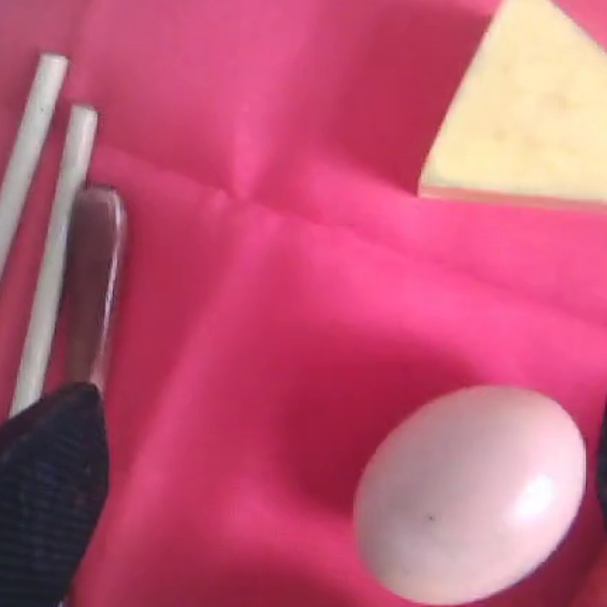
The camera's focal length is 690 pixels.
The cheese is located 78 millimetres from the end effector's fingertips.
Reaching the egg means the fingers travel 23 millimetres right, 24 millimetres down and 15 millimetres forward.
